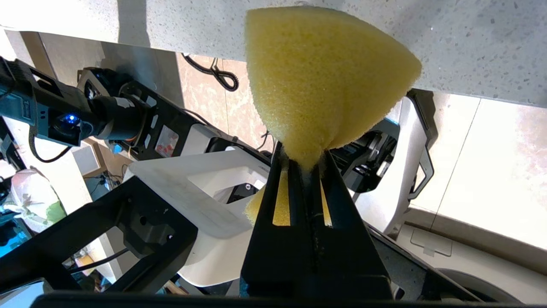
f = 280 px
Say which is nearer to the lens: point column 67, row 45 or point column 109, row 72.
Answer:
point column 109, row 72
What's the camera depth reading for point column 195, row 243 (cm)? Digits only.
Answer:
24
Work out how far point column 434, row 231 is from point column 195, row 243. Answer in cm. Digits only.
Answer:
128
